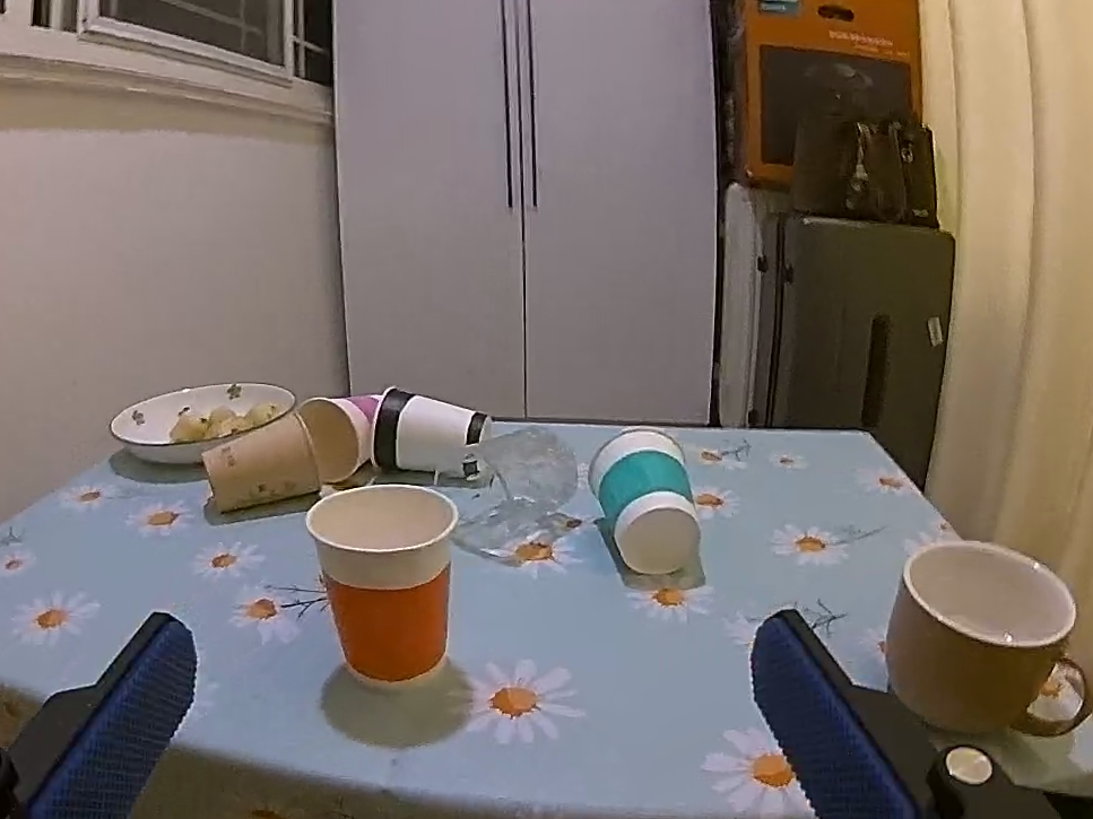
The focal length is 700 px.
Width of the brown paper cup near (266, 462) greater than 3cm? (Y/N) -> Y
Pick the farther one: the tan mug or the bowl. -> the bowl
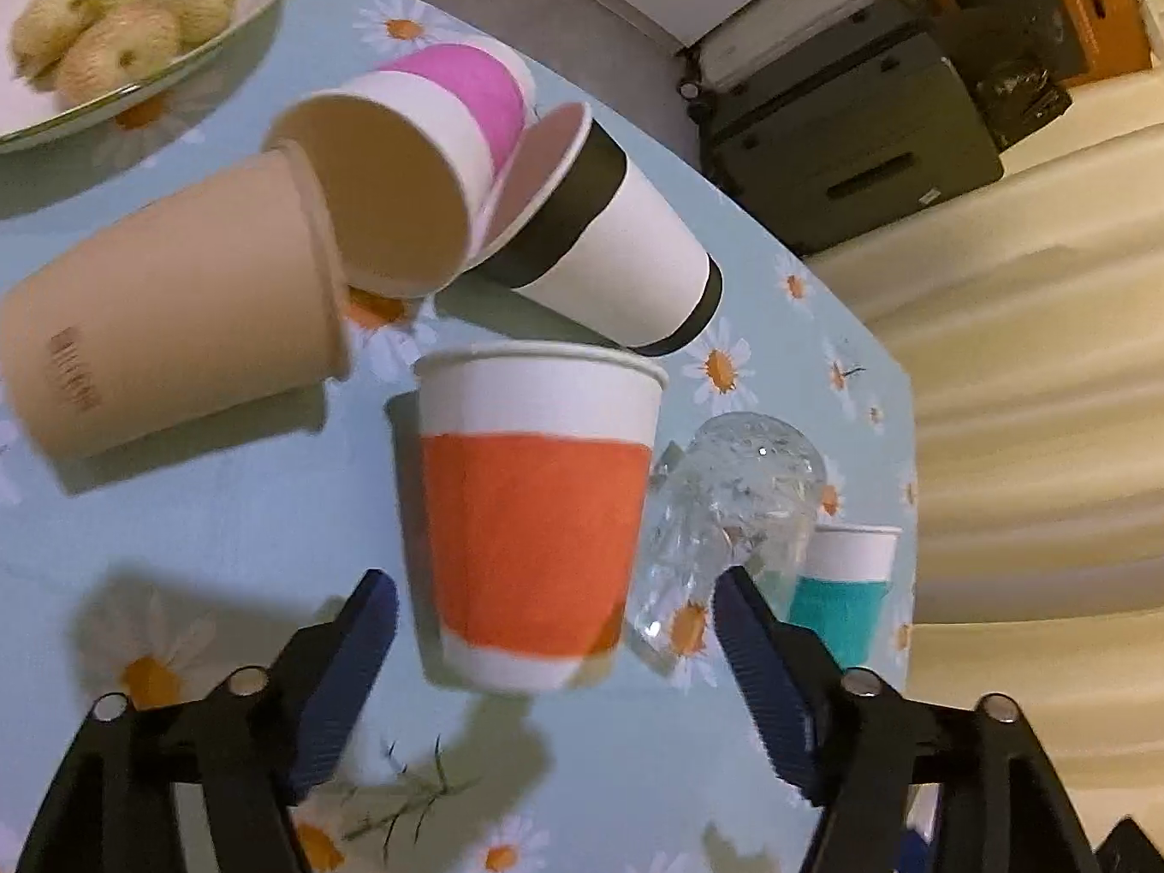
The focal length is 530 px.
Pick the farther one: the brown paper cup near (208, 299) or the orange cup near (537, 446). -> the orange cup
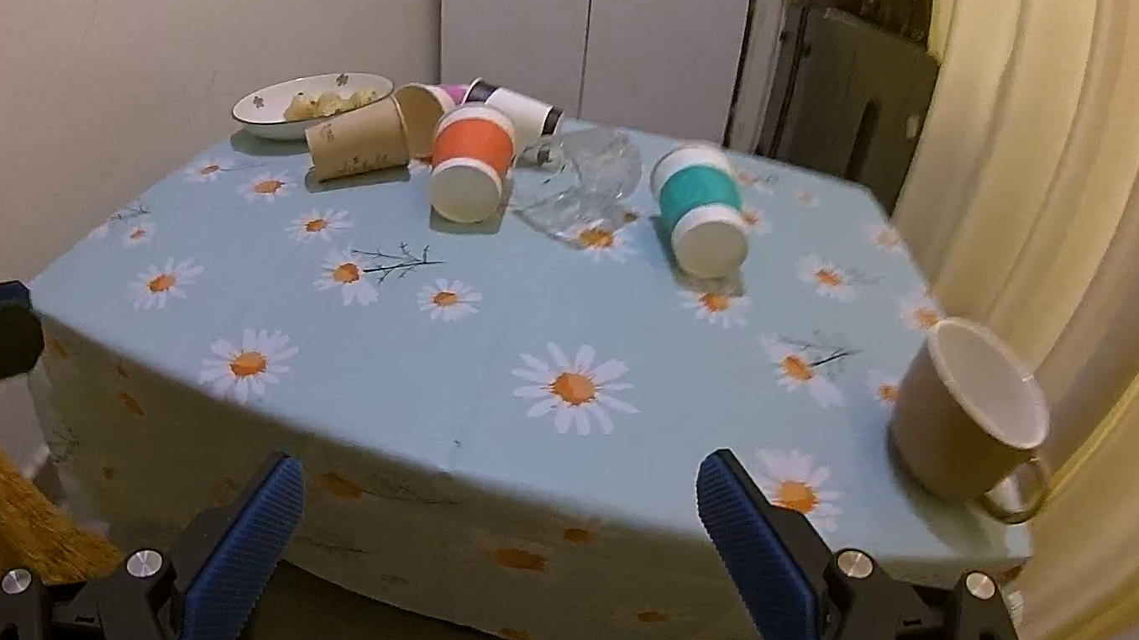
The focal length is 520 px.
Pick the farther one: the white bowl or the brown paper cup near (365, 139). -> the white bowl
